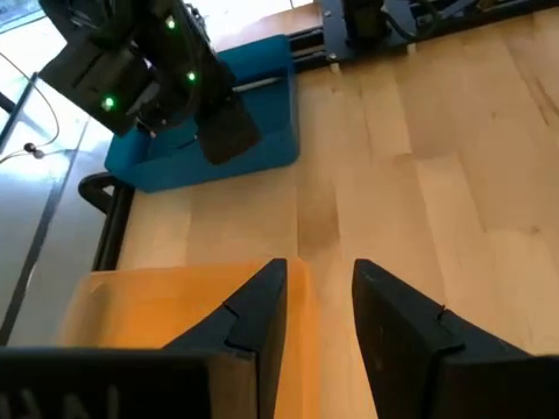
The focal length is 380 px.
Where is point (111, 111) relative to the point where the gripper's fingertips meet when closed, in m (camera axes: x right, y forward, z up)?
(-0.150, 0.203, 0.101)

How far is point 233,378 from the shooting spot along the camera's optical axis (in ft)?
0.15

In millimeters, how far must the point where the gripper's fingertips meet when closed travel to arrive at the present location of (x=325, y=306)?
279

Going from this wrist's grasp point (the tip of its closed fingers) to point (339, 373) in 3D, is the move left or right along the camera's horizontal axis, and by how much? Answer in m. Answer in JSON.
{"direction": "right", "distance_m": 0.042}

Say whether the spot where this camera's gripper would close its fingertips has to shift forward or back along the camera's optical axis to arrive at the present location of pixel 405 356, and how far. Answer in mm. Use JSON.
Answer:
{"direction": "back", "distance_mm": 41}

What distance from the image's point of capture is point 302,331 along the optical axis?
35.2cm

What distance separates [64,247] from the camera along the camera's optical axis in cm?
177.4

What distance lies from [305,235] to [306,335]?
11.4cm

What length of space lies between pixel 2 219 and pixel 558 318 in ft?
7.97

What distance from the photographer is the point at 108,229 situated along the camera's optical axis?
1.647 feet

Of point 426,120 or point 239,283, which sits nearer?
point 239,283

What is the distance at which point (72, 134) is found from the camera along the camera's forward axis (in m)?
2.26

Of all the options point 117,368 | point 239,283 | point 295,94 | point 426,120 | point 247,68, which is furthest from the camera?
point 247,68

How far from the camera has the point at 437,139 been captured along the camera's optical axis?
43.3 centimetres

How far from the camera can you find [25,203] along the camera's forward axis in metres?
2.04

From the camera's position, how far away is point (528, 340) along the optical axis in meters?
0.30

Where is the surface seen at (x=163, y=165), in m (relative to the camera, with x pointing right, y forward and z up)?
(-0.146, 0.479, 0.055)

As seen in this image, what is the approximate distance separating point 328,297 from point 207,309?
133 millimetres

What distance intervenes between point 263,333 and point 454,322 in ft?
0.11

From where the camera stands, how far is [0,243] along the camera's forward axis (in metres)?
1.93

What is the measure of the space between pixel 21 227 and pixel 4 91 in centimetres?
140.7

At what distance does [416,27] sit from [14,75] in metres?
3.26

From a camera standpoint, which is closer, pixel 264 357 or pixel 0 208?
pixel 264 357

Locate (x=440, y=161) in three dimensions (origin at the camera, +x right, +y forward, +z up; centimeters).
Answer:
(18.0, 41.6, 5.4)

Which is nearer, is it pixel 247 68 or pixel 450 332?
pixel 450 332

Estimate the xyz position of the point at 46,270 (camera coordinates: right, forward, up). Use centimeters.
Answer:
(-106.6, 172.9, -28.0)

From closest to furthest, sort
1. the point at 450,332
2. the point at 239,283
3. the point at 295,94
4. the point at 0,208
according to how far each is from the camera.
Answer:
the point at 450,332
the point at 239,283
the point at 295,94
the point at 0,208
